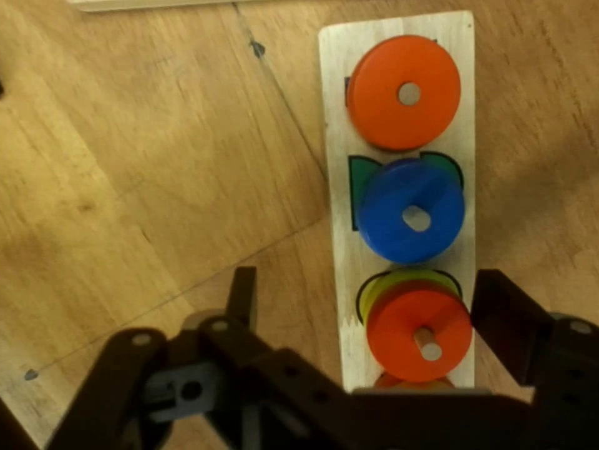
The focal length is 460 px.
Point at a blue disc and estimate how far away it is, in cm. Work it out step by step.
Location: (412, 183)
Edge pixels: (391, 261), (432, 164)
Apparent size = sqrt((432 - 391)^2 + (261 - 164)^2) = 105 px
Real size ≈ 3.6 cm
Distance = focal length * real size / apparent size = 460 * 3.6 / 105 = 15.8 cm
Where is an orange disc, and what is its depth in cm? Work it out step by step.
Location: (406, 60)
Edge pixels: (349, 111), (458, 75)
Apparent size = sqrt((458 - 349)^2 + (111 - 75)^2) = 115 px
Real size ≈ 3.7 cm
Distance = focal length * real size / apparent size = 460 * 3.7 / 115 = 14.8 cm
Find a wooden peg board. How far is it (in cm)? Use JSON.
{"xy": [347, 39], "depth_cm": 15.7}
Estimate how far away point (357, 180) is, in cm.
16.7
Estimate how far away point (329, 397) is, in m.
0.085
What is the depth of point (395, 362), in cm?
16.4
